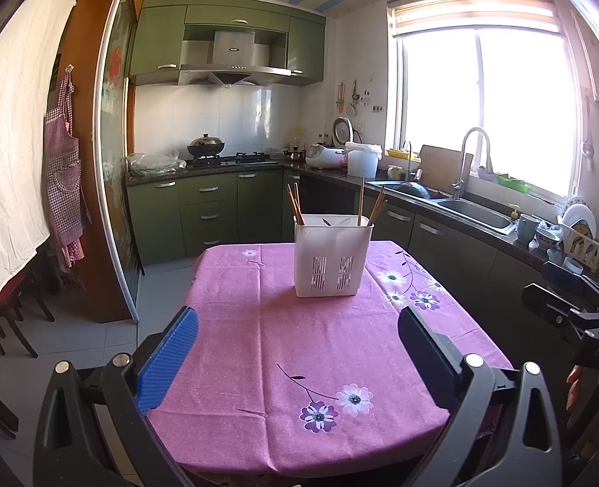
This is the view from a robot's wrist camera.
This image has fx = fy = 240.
How far is the spot at [164, 88] located from the spot at [422, 99], in feet? No need to be exact.
about 7 ft
How far is the spot at [316, 154] located from the spot at [356, 70], in feet? No need to be exact.
about 3 ft
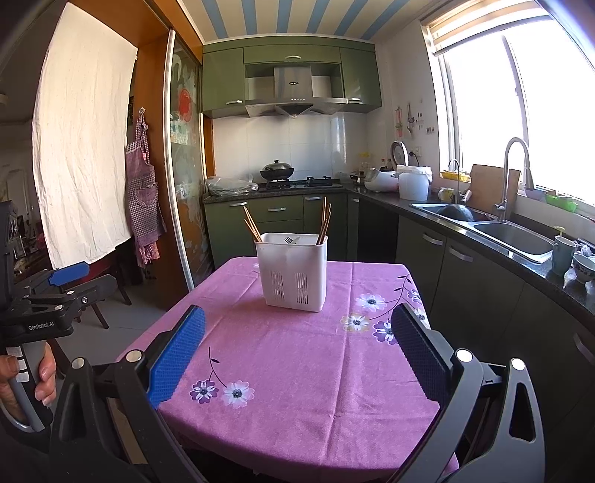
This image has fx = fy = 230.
How far is the spot at [257, 86] located from the spot at [330, 125], in feet? No need to be exact.
about 3 ft
How far is the spot at [406, 161] located from the spot at [467, 270], in feet? No need to be exact.
about 4 ft
